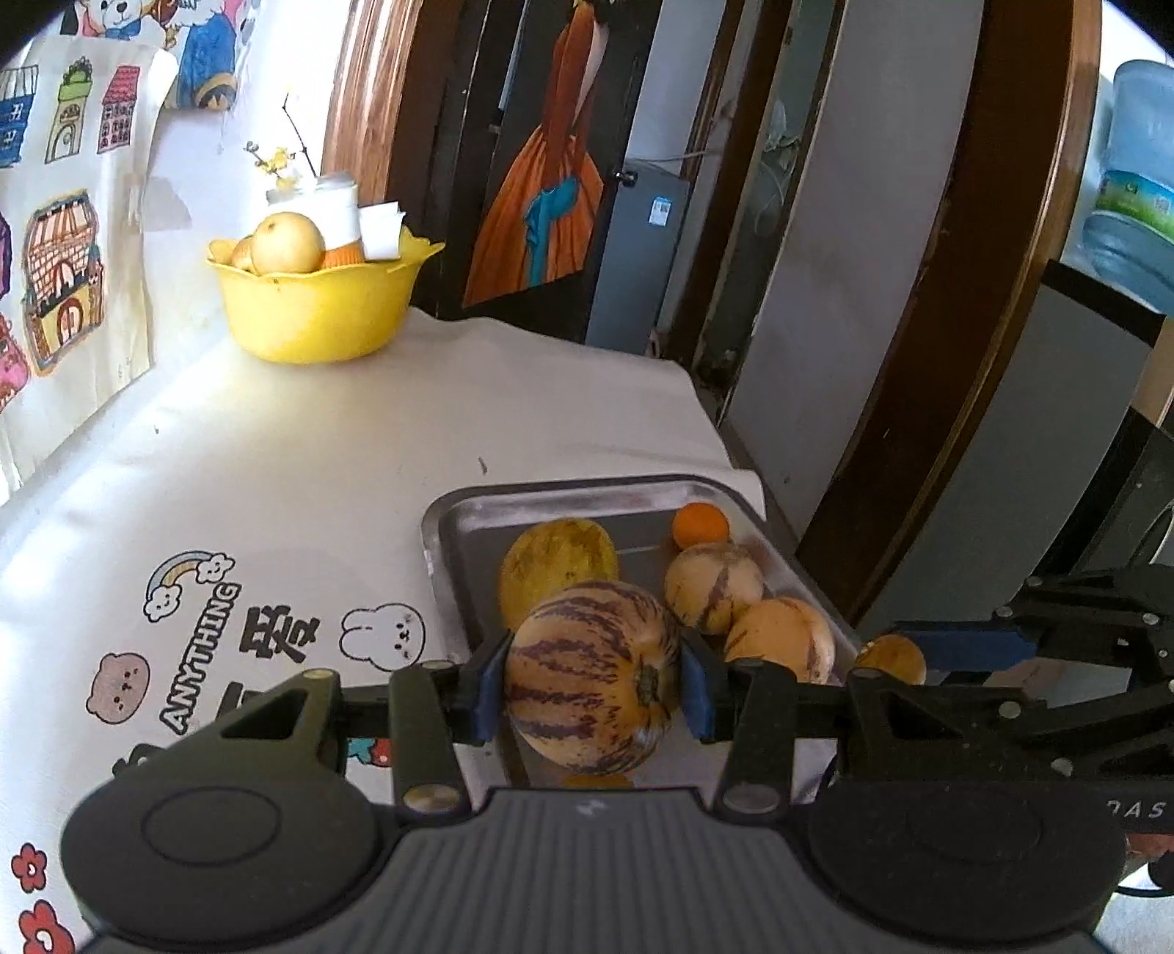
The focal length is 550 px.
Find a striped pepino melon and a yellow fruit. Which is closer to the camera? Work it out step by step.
Striped pepino melon: pixel (593, 676), depth ≈ 11.4 cm
Yellow fruit: pixel (558, 561), depth ≈ 22.3 cm
Depths: 11.4 < 22.3
Closer: striped pepino melon
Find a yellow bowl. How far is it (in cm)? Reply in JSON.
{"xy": [320, 308], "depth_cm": 35.7}
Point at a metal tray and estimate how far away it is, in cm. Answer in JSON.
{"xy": [565, 495], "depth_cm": 32.3}
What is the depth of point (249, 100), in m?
0.322
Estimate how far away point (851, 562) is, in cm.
96.7
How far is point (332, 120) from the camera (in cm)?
40.1
